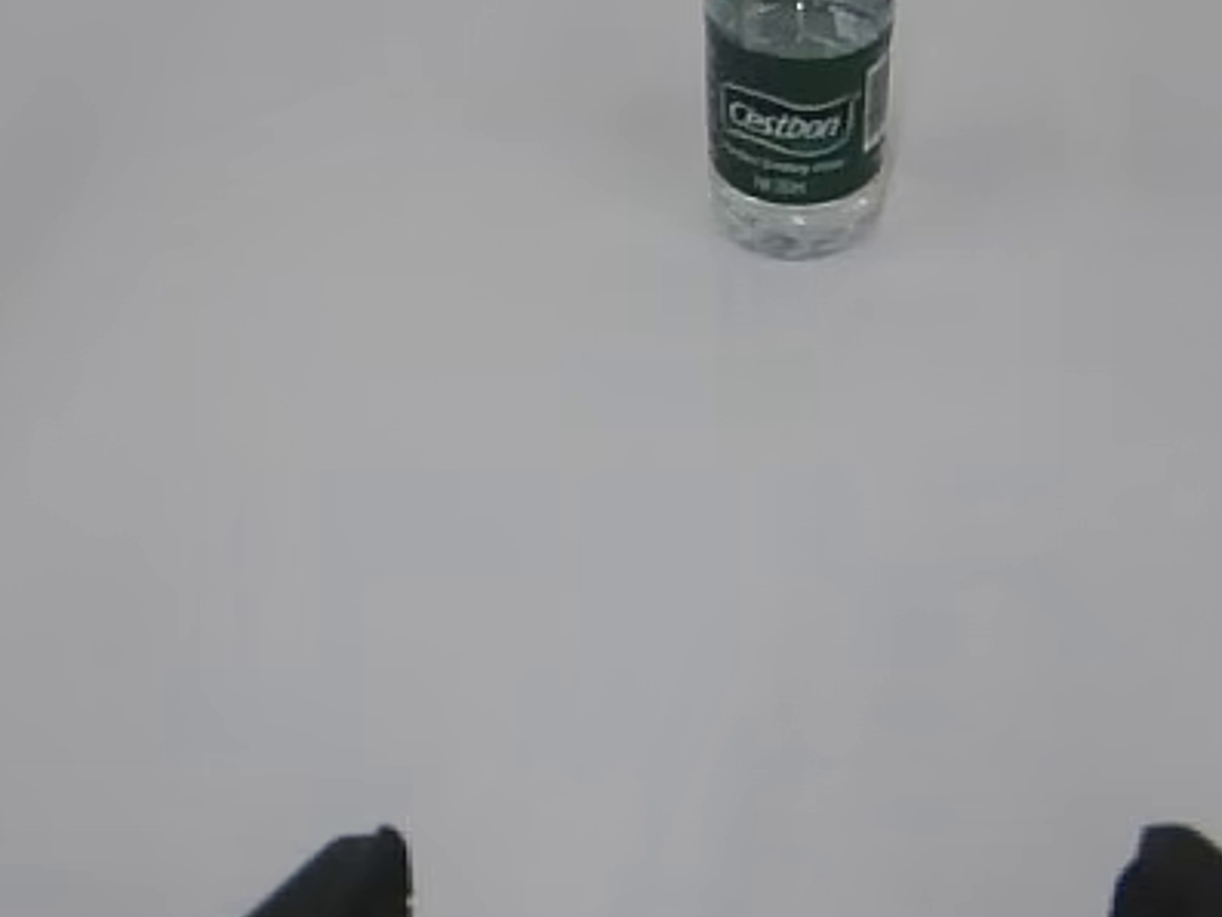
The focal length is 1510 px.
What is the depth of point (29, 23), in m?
0.59
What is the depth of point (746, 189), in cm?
49.0
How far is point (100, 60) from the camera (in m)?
0.58
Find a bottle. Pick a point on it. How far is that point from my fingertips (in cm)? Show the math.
Where the fingertips would meet: at (750, 880), depth: about 12.1 cm
Bottle: at (798, 69), depth: about 44.9 cm
Ahead = object depth - fingertip depth = 44.9 - 12.1 = 32.8 cm
Right of the fingertips: about 1.1 cm
Down from the fingertips: about -17.2 cm
Straight-line distance = sqrt(ahead^2 + right^2 + down^2) = sqrt(32.8^2 + 1.1^2 + (-17.2)^2) = 37.1 cm
